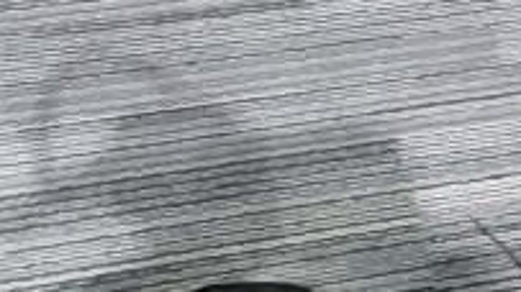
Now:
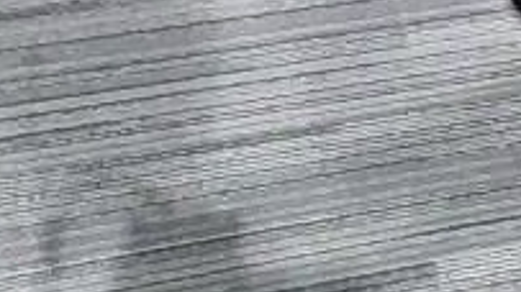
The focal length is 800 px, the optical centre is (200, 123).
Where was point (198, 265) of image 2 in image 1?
[164, 132]
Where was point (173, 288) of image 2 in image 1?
[137, 154]
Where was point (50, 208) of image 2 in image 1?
[14, 71]
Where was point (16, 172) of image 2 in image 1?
out of view
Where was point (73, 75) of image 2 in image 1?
out of view
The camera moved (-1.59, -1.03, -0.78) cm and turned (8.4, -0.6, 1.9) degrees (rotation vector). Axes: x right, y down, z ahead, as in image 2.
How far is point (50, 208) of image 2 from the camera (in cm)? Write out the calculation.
Same point in image 1: (14, 71)
Lens distortion: small
Without the rotation = (14, 71) rotated by (-8.4, 0.6, -1.9) degrees = (23, 195)
Shift in x = 23 − 50 = -27 px
Pixels from centre = 23 − 200 = -177 px
Depth = (focal length × move right − pixels from centre × move ahead) ÷ shift = (800 × (-1.59) − (-177) × (-0.78)) ÷ (-27) = (-1272 − 138.06) ÷ (-27) = -1410.06 ÷ (-27) = 52.2 cm
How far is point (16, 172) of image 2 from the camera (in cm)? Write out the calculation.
Same point in image 1: out of view, so can't triangulate
Estimated depth ≈ 53.3 cm
